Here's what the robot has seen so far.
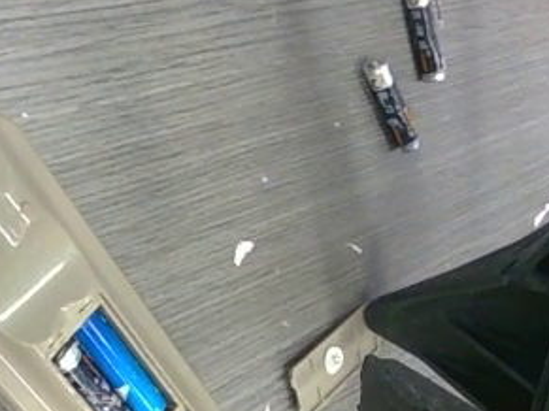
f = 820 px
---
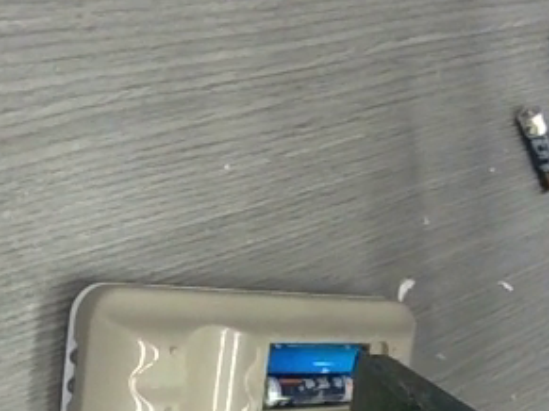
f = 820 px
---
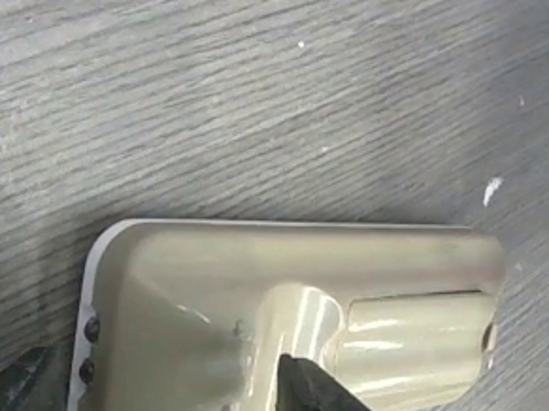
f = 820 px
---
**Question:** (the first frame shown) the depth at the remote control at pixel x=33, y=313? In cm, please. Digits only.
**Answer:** 20.2

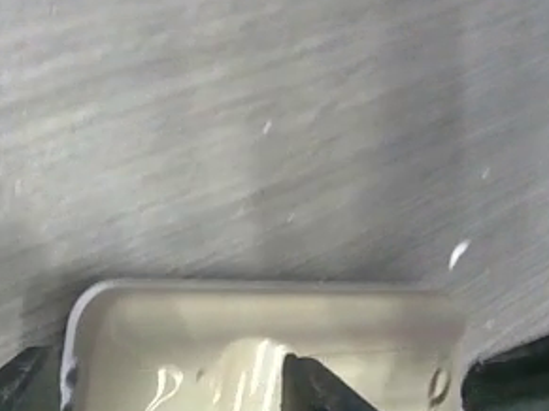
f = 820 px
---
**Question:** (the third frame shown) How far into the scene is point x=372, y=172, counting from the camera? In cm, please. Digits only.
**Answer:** 20.9

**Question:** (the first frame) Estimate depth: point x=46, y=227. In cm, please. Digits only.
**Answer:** 20.5

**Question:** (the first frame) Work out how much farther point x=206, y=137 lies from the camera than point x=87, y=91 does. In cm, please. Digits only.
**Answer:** 3.6

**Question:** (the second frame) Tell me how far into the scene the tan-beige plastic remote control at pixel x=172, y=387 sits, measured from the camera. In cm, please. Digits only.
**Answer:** 22.5

